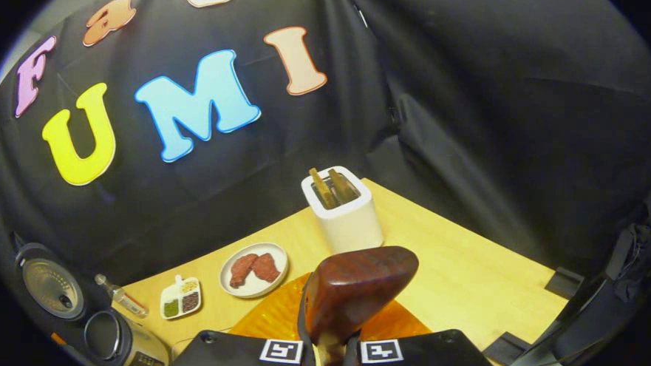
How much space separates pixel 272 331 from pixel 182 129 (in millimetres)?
744

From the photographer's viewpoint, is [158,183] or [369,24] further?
[369,24]

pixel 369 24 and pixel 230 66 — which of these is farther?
pixel 369 24

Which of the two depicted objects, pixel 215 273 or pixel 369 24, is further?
pixel 369 24

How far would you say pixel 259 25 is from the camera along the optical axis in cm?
64.5

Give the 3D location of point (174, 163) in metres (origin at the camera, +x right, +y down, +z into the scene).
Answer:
(-0.483, -0.069, 0.639)

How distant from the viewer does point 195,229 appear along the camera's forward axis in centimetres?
71.4

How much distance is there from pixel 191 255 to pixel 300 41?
0.986 meters

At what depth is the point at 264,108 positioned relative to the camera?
745 mm

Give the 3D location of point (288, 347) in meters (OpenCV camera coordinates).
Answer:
(-0.013, 0.066, 0.063)

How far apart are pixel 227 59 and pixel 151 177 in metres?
0.505

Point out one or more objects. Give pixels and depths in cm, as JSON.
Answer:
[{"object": "wooden spoon", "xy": [354, 293], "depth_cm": 6.6}]

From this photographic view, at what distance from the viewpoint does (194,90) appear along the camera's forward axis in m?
0.612

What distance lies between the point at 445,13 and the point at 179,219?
3.831 ft

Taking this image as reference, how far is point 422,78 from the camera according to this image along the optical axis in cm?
75.8

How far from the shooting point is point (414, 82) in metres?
0.799

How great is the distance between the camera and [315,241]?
2.022 ft

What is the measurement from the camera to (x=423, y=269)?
0.423 metres
